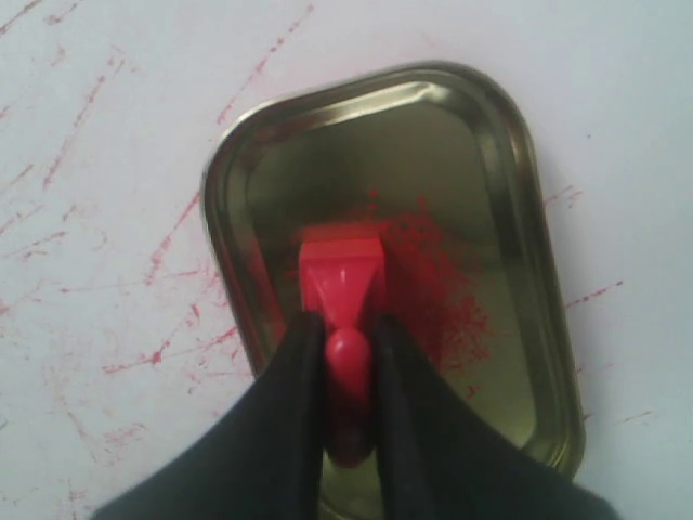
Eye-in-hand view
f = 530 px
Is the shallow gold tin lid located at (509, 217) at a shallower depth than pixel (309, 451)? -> Nope
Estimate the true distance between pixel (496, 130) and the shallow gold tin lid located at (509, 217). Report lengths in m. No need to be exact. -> Around 0.02 meters.
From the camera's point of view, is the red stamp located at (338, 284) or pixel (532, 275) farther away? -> It would be pixel (532, 275).
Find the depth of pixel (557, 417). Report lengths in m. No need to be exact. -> Approximately 0.15 meters.
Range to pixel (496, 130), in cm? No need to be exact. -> About 13 centimeters from the camera.
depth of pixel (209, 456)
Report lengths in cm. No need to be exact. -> Pixel (209, 456) sits about 7 centimeters away.
